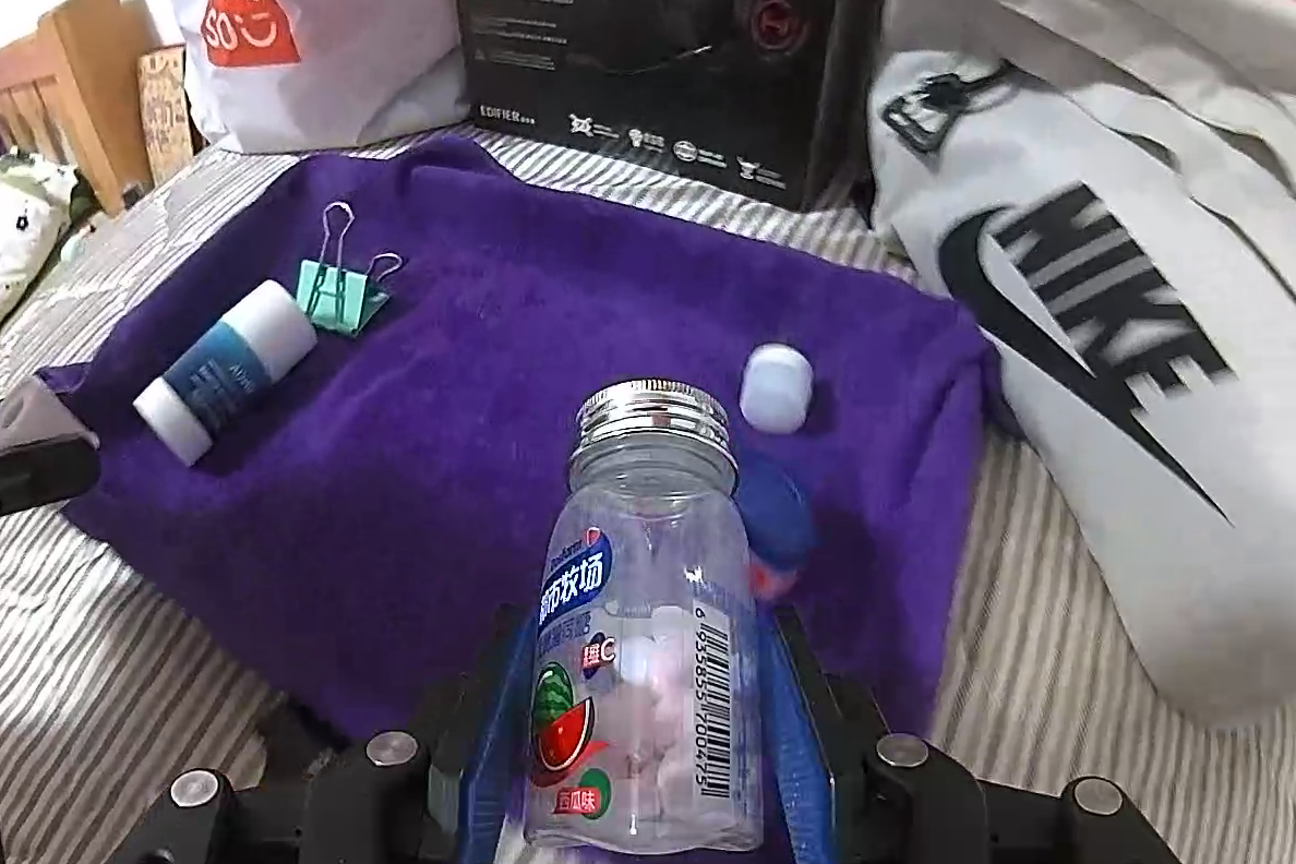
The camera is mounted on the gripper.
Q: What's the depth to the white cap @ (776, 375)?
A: About 22.1 cm
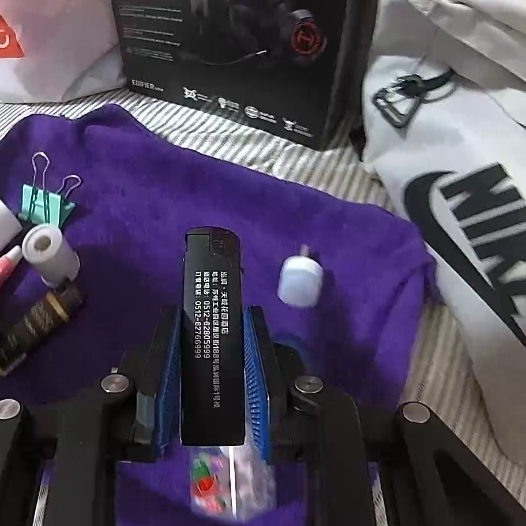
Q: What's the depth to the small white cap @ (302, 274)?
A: About 18.9 cm
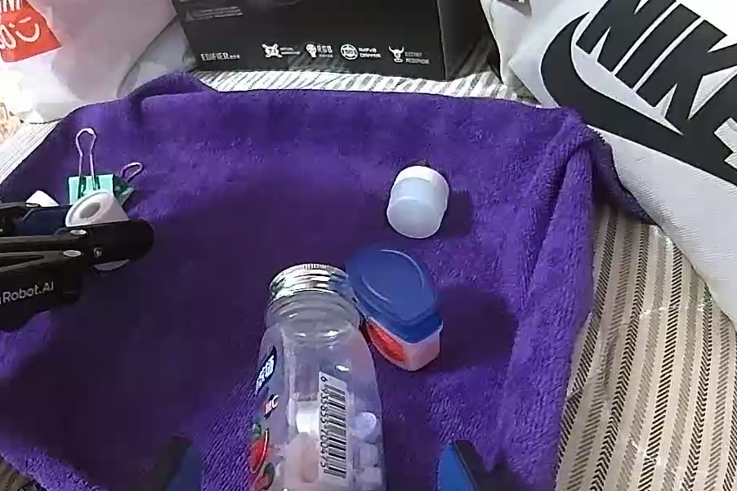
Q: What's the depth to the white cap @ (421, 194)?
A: About 18.8 cm
